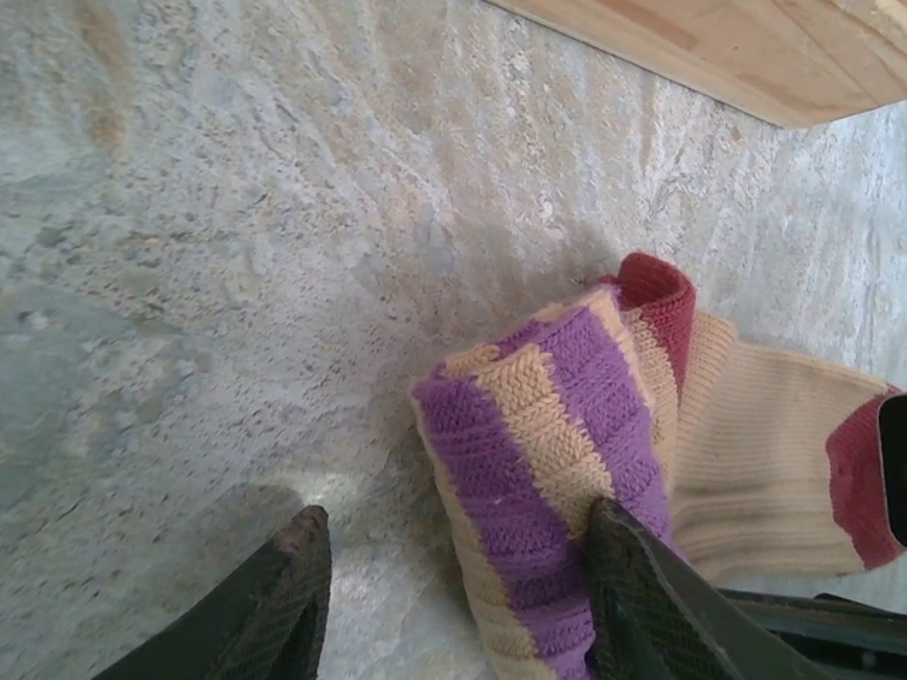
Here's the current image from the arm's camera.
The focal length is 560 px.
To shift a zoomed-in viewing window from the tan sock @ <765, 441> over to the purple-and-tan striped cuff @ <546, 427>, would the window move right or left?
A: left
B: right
A: left
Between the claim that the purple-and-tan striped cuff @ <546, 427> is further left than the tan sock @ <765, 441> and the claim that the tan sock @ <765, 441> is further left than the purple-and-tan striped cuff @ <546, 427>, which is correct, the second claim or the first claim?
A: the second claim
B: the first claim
B: the first claim
